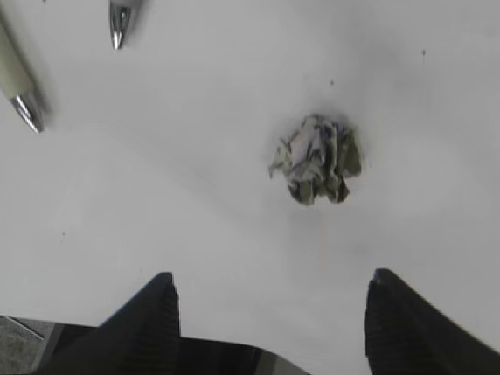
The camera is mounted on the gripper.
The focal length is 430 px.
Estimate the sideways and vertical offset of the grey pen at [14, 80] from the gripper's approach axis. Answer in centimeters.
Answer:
left 10.0 cm, up 4.3 cm
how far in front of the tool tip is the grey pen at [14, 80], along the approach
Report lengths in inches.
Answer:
around 3.1 in
